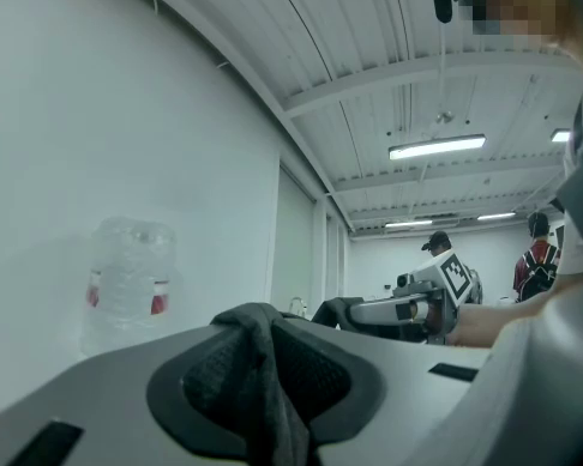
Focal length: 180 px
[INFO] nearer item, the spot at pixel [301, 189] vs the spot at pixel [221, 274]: the spot at pixel [221, 274]
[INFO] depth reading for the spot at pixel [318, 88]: 4.7 ft
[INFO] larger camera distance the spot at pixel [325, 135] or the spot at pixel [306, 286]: the spot at pixel [306, 286]
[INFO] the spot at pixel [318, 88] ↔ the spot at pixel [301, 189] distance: 5.2 ft
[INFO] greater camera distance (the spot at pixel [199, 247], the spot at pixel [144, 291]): the spot at pixel [199, 247]
